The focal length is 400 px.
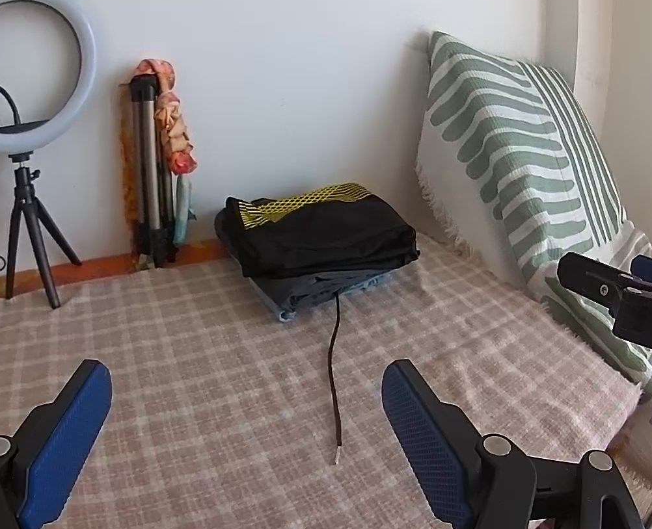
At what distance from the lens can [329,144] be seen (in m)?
0.75

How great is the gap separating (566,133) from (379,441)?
2.965 feet

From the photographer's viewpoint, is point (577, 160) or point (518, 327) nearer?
point (518, 327)

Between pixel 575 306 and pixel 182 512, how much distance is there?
644 millimetres

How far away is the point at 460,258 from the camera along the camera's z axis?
0.74 m

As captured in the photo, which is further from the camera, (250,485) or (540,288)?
(540,288)

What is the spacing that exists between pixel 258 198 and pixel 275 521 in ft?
1.87

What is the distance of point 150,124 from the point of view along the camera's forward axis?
506 mm

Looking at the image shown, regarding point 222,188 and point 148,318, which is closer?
point 148,318

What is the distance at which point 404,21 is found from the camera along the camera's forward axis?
709 mm

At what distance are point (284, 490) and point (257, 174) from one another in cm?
54.6

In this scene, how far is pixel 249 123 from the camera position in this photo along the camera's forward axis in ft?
2.13

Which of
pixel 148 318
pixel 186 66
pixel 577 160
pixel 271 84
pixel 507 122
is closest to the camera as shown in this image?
pixel 148 318

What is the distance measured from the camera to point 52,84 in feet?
1.43

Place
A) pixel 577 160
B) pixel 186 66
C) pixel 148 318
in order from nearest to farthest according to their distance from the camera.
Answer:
pixel 148 318 < pixel 186 66 < pixel 577 160

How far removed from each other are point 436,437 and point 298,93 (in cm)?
68.5

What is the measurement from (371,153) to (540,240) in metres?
0.39

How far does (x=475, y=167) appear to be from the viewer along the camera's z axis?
732 mm

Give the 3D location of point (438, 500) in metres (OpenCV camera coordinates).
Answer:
(0.028, 0.052, 0.076)

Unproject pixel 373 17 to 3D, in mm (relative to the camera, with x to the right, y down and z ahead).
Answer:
(114, -477, 671)

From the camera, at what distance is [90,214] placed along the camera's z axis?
574 millimetres

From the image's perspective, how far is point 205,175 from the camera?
0.65 m

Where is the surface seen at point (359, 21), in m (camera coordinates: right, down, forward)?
(0.085, -0.460, 0.662)
